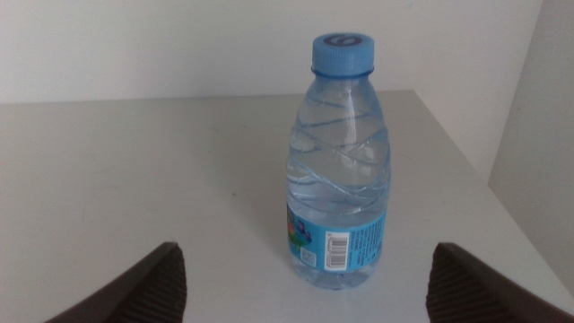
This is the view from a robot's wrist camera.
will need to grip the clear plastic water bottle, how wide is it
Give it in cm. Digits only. 5.9
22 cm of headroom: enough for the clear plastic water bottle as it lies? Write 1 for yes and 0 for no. 1
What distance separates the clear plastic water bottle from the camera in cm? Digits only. 21.5
